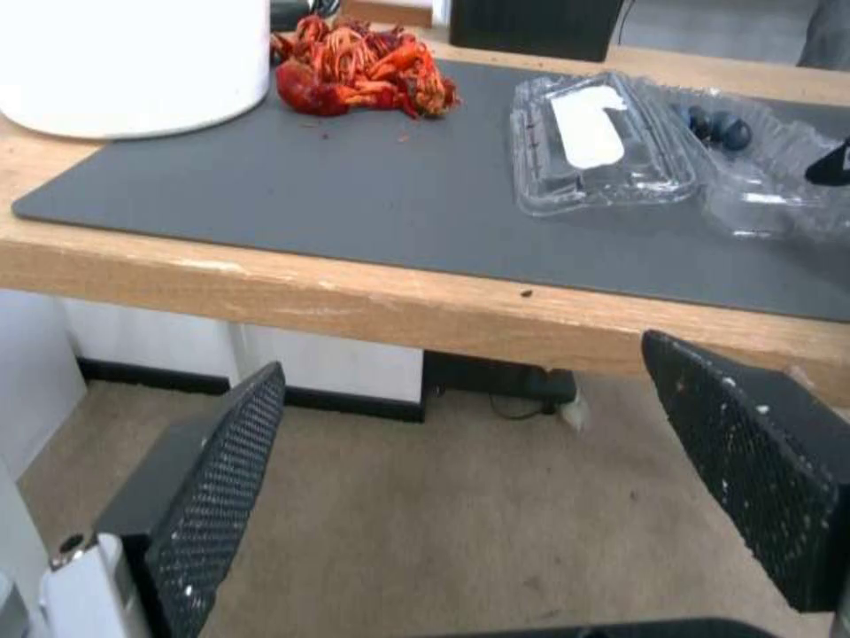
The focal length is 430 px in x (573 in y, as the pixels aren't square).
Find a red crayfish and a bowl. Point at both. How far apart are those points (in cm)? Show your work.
Red crayfish: at (364, 66), depth ≈ 39.6 cm
Bowl: at (134, 61), depth ≈ 26.2 cm
Gap in the image plane ≈ 13.7 cm
Depth gap = 39.6 − 26.2 = 13.4 cm
Straight-line distance = √(gap in the image plane² + depth gap²) = √(13.7² + 13.4²) = 19.2 cm
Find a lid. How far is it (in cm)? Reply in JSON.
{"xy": [603, 142], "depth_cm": 28.5}
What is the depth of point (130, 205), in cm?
23.0
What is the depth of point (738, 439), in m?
0.08
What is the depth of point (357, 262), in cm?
21.2
